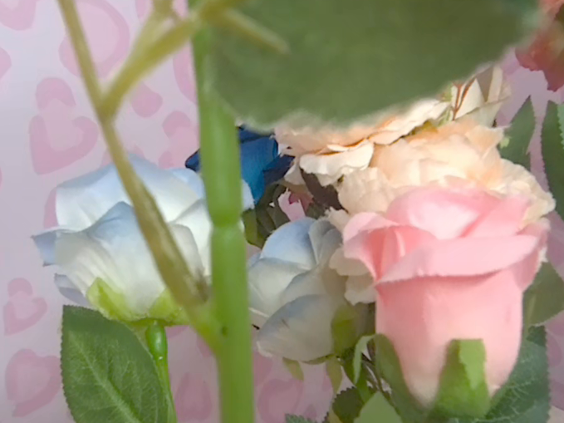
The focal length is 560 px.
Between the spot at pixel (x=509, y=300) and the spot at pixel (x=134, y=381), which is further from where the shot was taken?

spot at pixel (x=134, y=381)

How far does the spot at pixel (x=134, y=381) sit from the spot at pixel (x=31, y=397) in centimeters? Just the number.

40.4

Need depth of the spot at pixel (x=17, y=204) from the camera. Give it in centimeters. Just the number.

50.5

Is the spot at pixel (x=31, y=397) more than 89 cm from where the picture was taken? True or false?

false

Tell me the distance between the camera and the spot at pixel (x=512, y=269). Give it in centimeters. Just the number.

13.6

